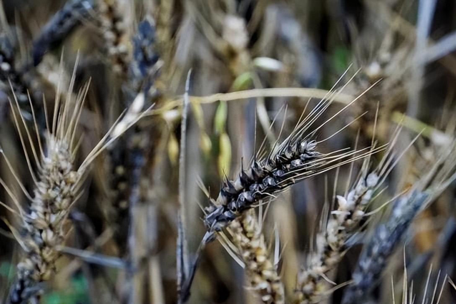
<question>Tell me how long the wheat ear at x=277, y=170 is, end to end.
1) 2.7 in
2) 4.7 in
3) 8.4 in</question>
<answer>2</answer>
<question>What's the range from the camera to the wheat ear at x=277, y=170?
1) 28.3 in
2) 47.8 in
3) 16.7 in</question>
<answer>3</answer>
